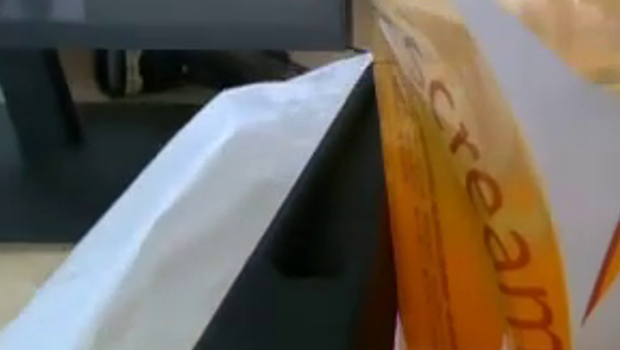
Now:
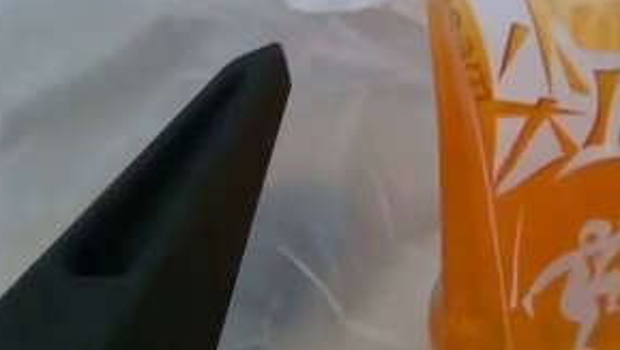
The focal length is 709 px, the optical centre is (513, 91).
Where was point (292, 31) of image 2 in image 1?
hidden
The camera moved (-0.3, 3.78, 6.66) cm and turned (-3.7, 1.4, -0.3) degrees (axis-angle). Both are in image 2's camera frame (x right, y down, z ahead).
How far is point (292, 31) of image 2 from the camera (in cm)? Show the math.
In image 1: hidden, so can't triangulate
Depth ≈ 21.4 cm
